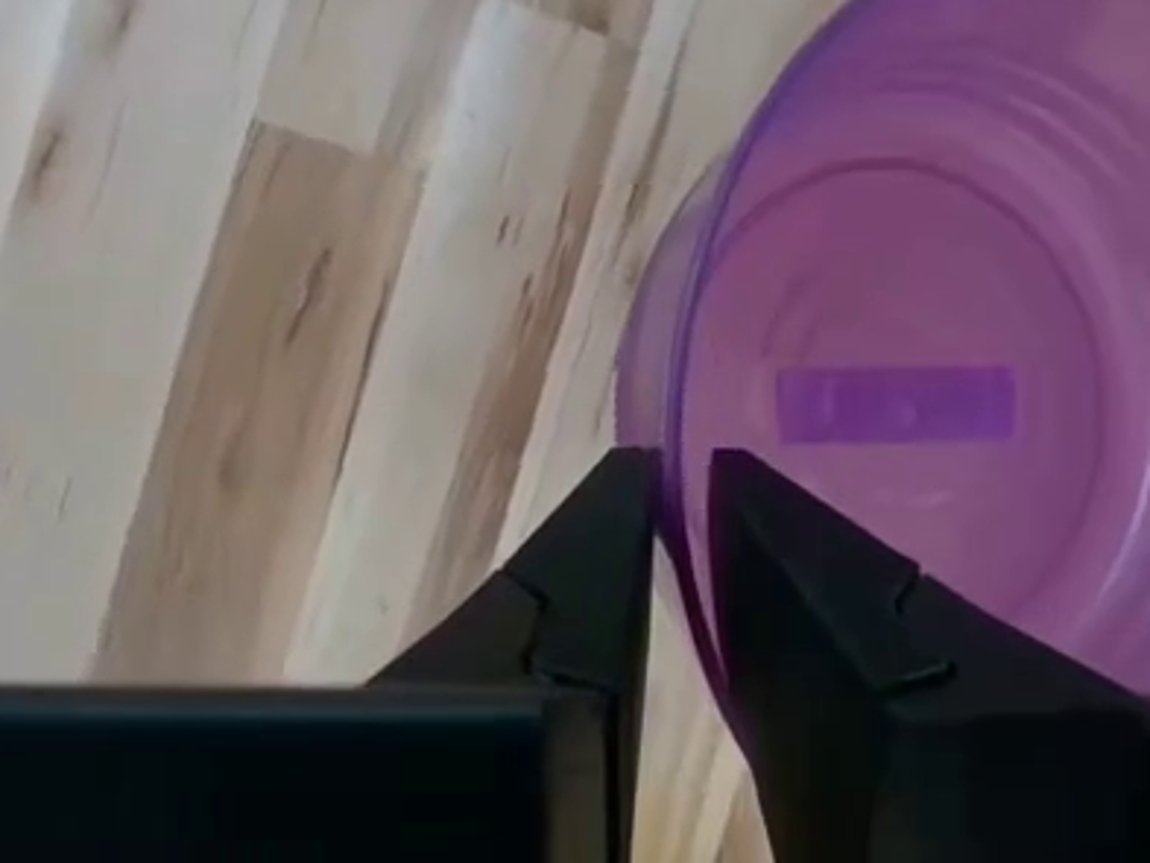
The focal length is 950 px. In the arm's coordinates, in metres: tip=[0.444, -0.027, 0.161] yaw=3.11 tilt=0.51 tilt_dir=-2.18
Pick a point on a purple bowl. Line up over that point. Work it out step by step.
Purple bowl: pixel (981, 308)
Spot straight below the gripper: (475, 460)
Error right in the picture ~ 0.056 m
Error up in the picture ~ 0.028 m
Picture right, in the arm's axes = (cos(yaw), sin(yaw)) = (cos(3.11), sin(3.11)) = (-1.000, 0.032)
Picture up, in the arm's axes = (-sin(yaw), cos(yaw)) = (-0.032, -1.000)
Move = error right * picture right + error up * picture up = 0.056 * (-1.000, 0.032) + 0.028 * (-0.032, -1.000) = (-0.057, -0.026) m
Target = tip + move = (0.444, -0.027) + (-0.057, -0.026) = (0.387, -0.053) m
Length of the move = sqrt((-0.057)**2 + (-0.026)**2) = 0.063 m
Lined up before moving (within 0.02 m)? 0.063 >= 0.02, so no
